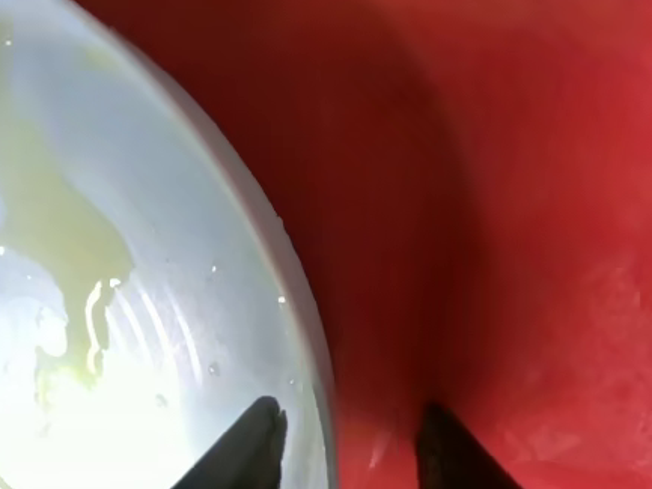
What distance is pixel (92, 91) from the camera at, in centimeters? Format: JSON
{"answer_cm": 9.8}
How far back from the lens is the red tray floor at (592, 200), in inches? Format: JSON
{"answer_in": 3.0}
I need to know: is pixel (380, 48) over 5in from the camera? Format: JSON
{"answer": false}
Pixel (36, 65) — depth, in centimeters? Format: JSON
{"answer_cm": 10.1}
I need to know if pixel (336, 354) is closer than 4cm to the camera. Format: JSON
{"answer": false}
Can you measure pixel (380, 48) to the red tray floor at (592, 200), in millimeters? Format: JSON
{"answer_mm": 43}
